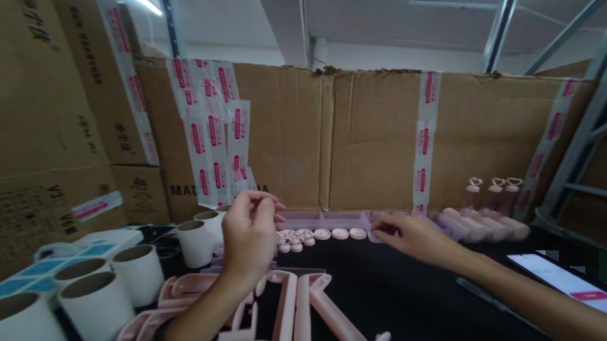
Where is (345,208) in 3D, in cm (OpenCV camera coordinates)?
(11.5, 13.8, 54.5)

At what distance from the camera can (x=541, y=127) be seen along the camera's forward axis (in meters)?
0.466

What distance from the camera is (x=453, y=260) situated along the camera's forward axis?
22.2cm

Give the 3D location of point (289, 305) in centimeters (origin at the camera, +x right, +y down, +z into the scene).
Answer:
(-1.8, 24.3, 27.6)

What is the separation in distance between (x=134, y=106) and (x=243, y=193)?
396 millimetres

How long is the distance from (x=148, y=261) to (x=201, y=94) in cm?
40.4

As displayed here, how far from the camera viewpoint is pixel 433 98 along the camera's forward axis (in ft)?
1.472

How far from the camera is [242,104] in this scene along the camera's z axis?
18.28 inches

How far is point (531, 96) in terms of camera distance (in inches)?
17.39

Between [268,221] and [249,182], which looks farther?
[249,182]

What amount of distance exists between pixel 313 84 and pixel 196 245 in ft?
1.533

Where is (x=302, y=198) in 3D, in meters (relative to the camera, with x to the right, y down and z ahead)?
(-0.001, 0.096, 0.535)

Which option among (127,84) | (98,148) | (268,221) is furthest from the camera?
(98,148)

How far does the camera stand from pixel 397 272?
1.322ft

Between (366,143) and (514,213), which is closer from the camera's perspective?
(366,143)

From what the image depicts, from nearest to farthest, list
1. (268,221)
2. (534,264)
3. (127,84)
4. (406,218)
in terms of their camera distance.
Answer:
(268,221), (406,218), (534,264), (127,84)

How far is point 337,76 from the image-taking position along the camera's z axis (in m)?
0.444

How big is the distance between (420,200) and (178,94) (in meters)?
0.660

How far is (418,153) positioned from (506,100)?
0.258 m

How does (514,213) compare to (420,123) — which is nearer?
(420,123)

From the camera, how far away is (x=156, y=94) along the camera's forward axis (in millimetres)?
462

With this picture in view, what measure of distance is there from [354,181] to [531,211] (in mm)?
562

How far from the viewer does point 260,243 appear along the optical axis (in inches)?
8.56
